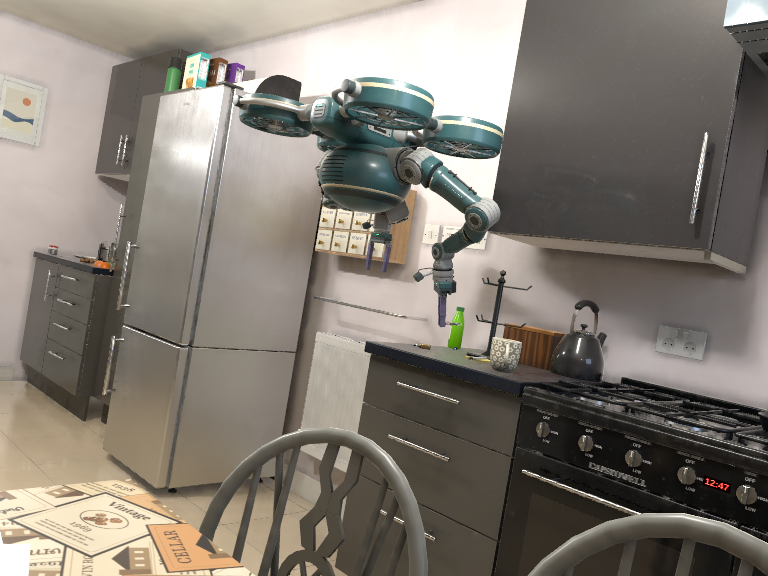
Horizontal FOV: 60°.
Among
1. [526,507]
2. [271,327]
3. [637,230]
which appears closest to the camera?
[526,507]

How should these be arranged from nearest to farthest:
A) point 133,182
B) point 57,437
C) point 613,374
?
point 613,374 < point 57,437 < point 133,182

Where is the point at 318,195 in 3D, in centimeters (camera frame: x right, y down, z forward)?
(-33.1, -46.7, 332.5)

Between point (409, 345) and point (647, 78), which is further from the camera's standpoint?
point (409, 345)

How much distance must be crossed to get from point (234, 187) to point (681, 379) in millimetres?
1998

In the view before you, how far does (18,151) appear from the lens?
4.412m

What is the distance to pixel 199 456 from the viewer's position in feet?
9.953

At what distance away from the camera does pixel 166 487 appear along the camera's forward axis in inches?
120.24

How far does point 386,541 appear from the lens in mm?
2033

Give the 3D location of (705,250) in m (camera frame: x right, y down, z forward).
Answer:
(0.853, -0.100, 1.748)

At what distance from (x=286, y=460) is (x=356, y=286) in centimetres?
98.5

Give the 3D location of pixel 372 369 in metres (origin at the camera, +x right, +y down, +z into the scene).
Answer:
(-0.038, 0.267, 2.158)

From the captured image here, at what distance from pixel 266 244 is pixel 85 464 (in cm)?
137.5

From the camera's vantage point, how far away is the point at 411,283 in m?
2.890

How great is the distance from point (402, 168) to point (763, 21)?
0.950 m

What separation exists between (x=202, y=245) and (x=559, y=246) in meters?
1.541

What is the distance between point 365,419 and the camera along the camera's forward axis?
215.5 cm

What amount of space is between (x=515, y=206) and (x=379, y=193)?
0.492 meters

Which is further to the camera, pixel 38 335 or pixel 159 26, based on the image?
pixel 38 335

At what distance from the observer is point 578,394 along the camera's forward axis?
1682mm

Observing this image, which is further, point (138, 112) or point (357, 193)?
point (138, 112)

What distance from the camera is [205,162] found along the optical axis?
290.8 centimetres

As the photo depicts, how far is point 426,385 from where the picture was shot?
1.990 m
